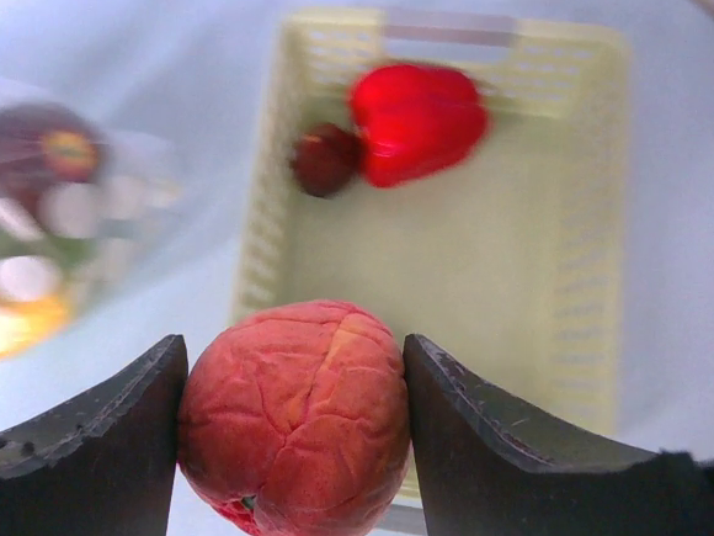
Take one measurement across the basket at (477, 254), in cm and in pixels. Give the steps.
True size ≈ 20.8 cm
Edges: (251, 192), (623, 232)
Apparent size = √((623 − 251)² + (232 − 192)²) = 374 px
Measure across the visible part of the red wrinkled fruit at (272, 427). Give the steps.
True size ≈ 5.5 cm
Edges: (179, 427), (409, 427)
Apparent size = 409 − 179 = 230 px
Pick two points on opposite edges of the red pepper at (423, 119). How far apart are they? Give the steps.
True size ≈ 8.4 cm
Edges: (359, 132), (484, 107)
Apparent size = √((484 − 359)² + (132 − 107)²) = 127 px
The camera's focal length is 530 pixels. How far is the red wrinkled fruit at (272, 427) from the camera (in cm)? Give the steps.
Distance from the camera = focal length × true size / apparent size = 530 × 5.5 / 230 = 12.7 cm
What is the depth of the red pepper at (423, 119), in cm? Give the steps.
Distance from the camera = focal length × true size / apparent size = 530 × 8.4 / 127 = 35.1 cm
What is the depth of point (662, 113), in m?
0.379
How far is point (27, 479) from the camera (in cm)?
5.9
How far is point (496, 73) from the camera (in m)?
0.351
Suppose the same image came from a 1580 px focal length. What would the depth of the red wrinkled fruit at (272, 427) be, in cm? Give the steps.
Distance from the camera = focal length × true size / apparent size = 1580 × 5.5 / 230 = 37.8 cm
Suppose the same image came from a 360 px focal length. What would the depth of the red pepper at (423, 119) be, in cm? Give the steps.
Distance from the camera = focal length × true size / apparent size = 360 × 8.4 / 127 = 23.8 cm
